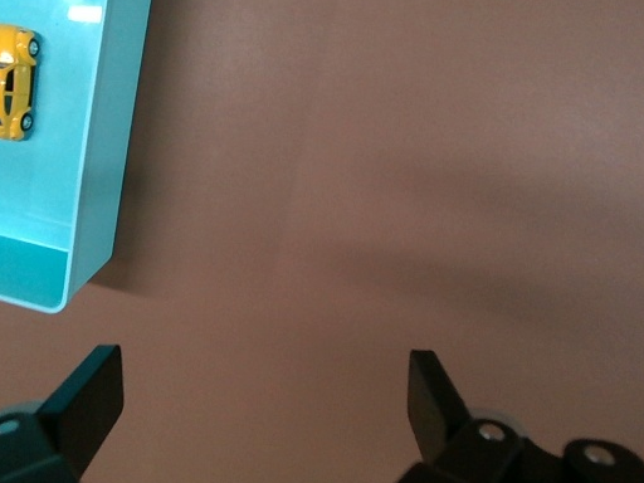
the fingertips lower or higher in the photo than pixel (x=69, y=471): higher
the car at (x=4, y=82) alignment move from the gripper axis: left: 0.250 metres / up: 0.136 metres
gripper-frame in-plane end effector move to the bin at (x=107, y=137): left: 0.149 metres / up: 0.087 metres
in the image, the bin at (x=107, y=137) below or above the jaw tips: above
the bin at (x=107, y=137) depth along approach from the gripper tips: 0.252 metres
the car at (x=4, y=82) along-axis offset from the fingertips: 0.278 metres
